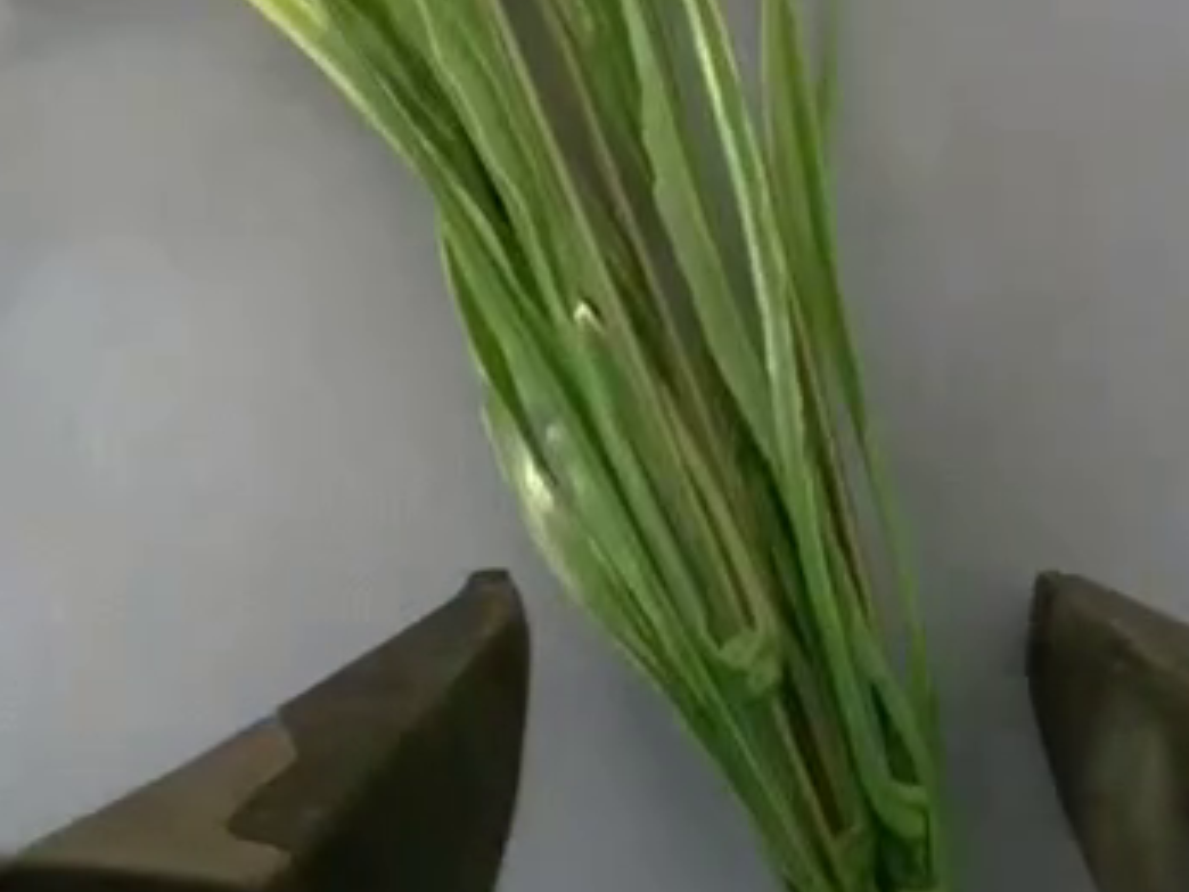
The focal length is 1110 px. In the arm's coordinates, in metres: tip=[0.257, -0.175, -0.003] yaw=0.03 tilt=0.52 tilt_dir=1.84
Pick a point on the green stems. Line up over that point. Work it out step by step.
Green stems: at (708, 517)
Spot straight below the gripper: (785, 620)
Error right in the picture ≈ -0.007 m
Error up in the picture ≈ 0.010 m
Picture right, in the arm's axes = (cos(yaw), sin(yaw)) = (cos(0.03), sin(0.03)) = (1.000, 0.030)
Picture up, in the arm's axes = (-sin(yaw), cos(yaw)) = (-0.030, 1.000)
Move = error right × picture right + error up × picture up = -0.007 × (1.000, 0.030) + 0.010 × (-0.030, 1.000) = (-0.007, 0.010) m
Target = tip + move = (0.257, -0.175) + (-0.007, 0.010) = (0.250, -0.165) m
Distance to move = √((-0.007)² + 0.010²) = 0.012 m
Already lined up (within 0.02 m)? 0.012 < 0.02, so yes
